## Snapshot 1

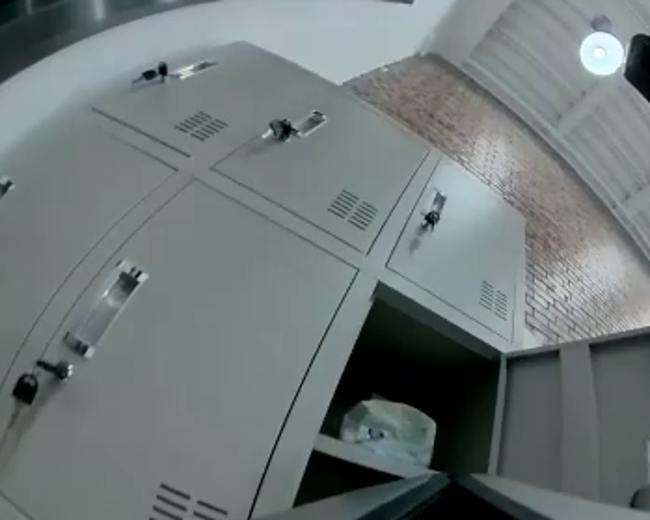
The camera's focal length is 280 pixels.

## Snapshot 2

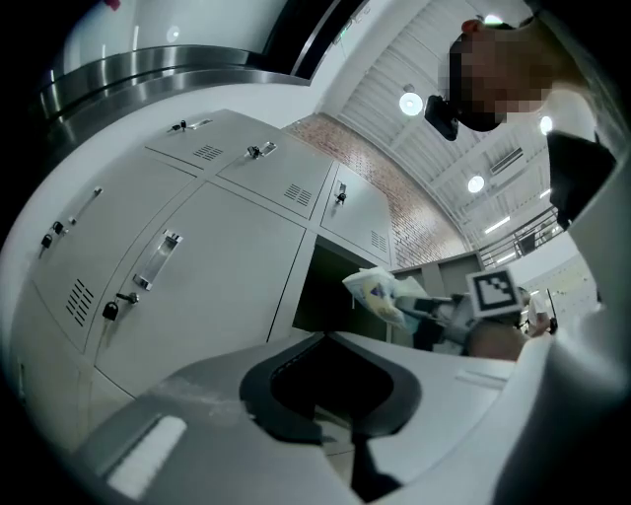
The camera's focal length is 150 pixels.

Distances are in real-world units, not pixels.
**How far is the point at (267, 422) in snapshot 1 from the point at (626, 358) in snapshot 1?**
around 439 mm

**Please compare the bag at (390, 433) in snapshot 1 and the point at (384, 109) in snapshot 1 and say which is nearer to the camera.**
the bag at (390, 433) in snapshot 1

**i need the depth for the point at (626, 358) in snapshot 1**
around 200 mm

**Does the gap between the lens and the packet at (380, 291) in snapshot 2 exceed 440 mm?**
no

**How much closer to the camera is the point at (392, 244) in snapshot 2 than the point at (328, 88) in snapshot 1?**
171 mm

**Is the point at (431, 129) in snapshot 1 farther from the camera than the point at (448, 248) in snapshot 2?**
no

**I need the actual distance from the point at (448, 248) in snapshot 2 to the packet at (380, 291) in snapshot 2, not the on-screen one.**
around 2871 mm

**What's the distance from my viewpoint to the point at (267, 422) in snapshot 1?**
around 259 mm

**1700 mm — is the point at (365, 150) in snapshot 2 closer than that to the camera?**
no

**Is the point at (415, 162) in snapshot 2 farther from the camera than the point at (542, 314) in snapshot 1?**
yes

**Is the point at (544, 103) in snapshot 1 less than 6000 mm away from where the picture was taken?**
yes

